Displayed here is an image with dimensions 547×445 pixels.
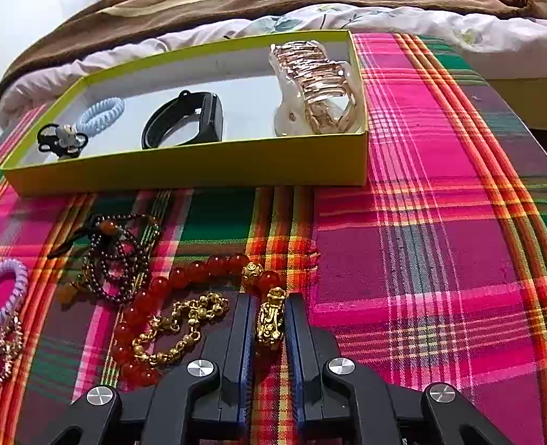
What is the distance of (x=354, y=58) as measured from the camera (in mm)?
203

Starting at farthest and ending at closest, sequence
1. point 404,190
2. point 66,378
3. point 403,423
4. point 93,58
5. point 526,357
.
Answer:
point 93,58, point 404,190, point 66,378, point 526,357, point 403,423

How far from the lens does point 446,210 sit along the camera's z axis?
0.485ft

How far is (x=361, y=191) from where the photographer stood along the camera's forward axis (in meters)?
0.16

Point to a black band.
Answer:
(184, 120)

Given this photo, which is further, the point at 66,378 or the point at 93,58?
the point at 93,58

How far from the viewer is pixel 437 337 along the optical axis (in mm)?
112

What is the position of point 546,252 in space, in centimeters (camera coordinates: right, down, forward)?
(13.6, 1.5, 12.1)

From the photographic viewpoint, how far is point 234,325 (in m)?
0.10

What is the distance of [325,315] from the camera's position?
12.7cm

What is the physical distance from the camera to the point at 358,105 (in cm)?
15.0

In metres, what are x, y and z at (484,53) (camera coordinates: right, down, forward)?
(0.401, -0.317, 0.461)

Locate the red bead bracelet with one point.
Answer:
(163, 285)

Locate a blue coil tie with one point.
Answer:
(102, 112)

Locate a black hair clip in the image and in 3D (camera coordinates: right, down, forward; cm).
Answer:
(62, 139), at (-17.0, -6.7, 21.8)

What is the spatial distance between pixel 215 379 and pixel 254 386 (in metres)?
0.04

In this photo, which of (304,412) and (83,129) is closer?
(304,412)

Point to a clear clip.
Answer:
(317, 94)

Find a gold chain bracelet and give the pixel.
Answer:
[184, 333]

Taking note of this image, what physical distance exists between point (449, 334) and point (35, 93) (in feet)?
2.82

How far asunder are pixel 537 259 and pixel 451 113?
0.12 m

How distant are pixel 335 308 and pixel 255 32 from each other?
546 millimetres

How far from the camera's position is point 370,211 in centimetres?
15.5
